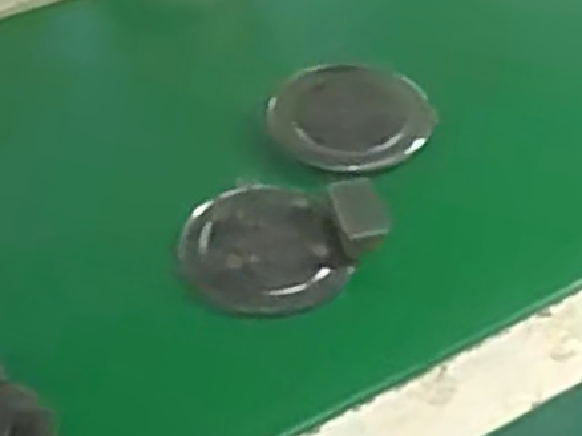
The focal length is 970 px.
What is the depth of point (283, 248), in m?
0.48
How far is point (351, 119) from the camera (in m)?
0.55
